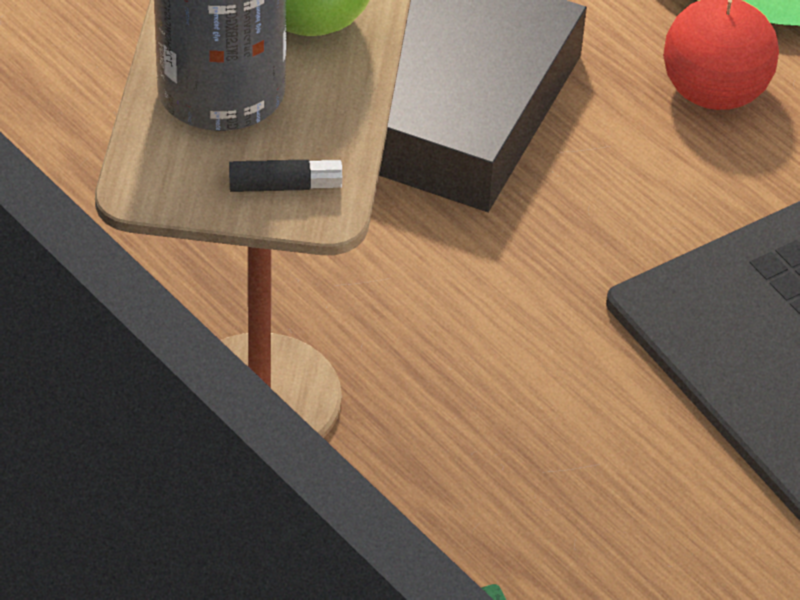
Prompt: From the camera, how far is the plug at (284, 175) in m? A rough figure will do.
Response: 1.2

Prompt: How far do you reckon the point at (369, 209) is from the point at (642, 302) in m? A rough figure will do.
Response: 0.3

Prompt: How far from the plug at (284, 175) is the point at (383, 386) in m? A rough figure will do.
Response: 0.3

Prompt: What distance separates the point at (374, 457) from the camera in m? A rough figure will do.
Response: 1.5

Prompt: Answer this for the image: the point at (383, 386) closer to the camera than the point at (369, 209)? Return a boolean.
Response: false

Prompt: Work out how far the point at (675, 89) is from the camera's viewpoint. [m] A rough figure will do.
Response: 1.7

